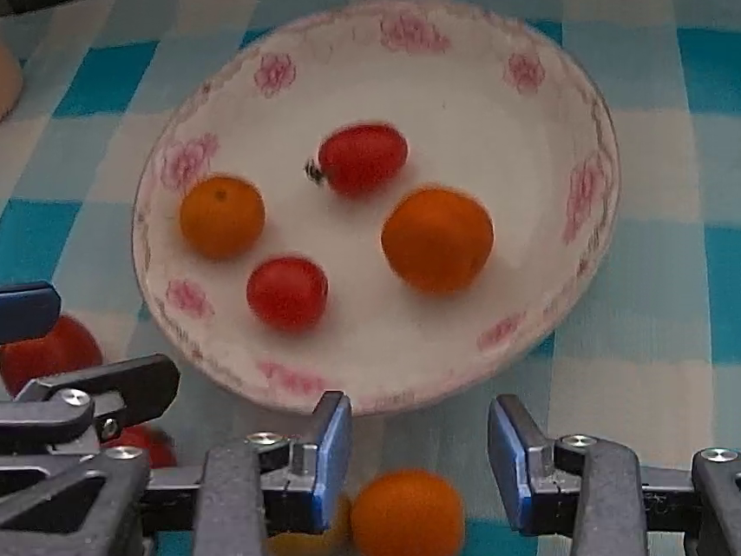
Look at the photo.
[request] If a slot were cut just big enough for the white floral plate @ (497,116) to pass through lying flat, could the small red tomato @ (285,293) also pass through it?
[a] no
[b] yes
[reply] b
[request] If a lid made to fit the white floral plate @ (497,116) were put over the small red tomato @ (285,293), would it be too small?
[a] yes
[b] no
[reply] b
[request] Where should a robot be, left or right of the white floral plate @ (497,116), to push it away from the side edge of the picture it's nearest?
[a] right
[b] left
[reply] a
